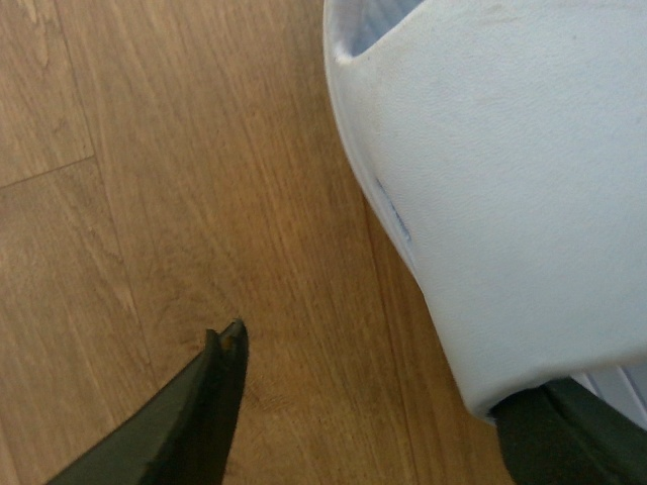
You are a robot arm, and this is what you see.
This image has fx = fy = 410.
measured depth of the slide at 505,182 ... 6.9 centimetres.
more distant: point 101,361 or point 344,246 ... Point 101,361.
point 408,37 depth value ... 7.7 centimetres.
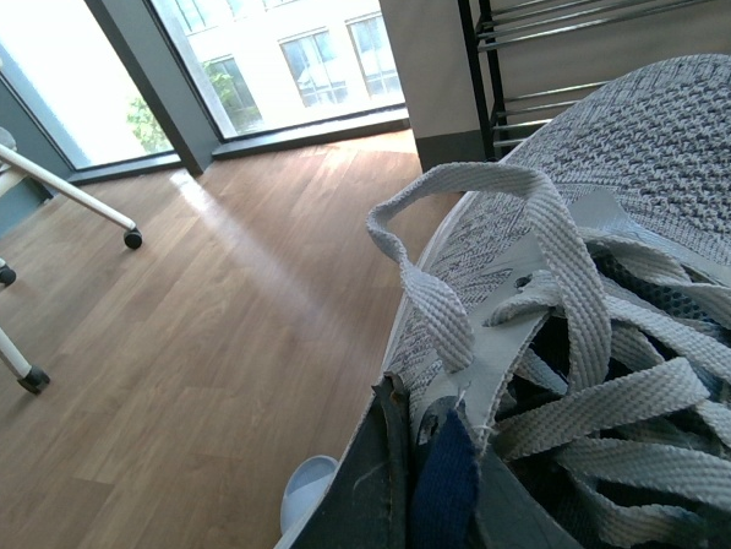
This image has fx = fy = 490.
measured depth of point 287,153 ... 165.5 centimetres.
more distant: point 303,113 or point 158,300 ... Point 303,113.
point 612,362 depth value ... 9.7 centimetres.
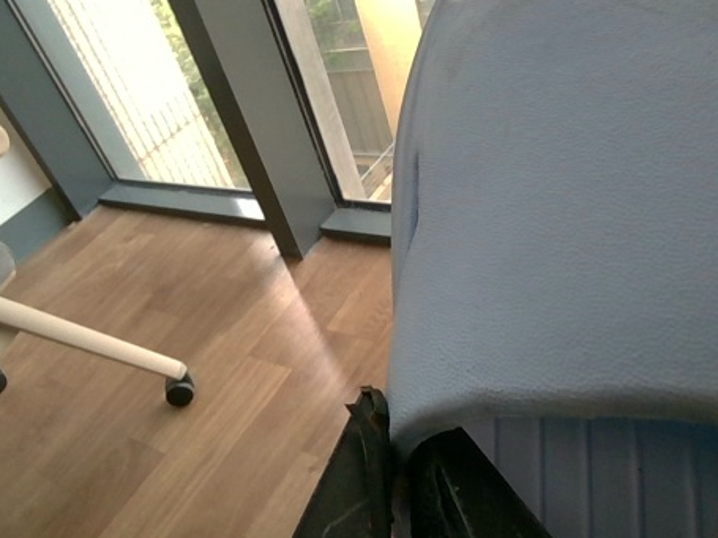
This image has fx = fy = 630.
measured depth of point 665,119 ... 7.7 centimetres.
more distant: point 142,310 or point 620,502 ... Point 142,310.
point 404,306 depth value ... 8.9 centimetres.
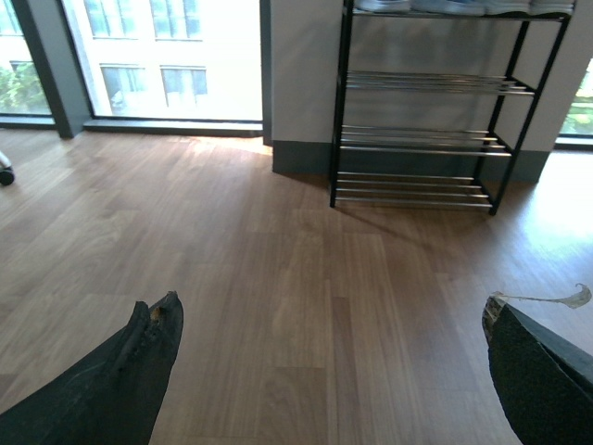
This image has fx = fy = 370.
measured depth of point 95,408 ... 6.3 centimetres.
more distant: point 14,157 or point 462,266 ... Point 14,157.
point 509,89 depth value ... 105.1 centimetres.
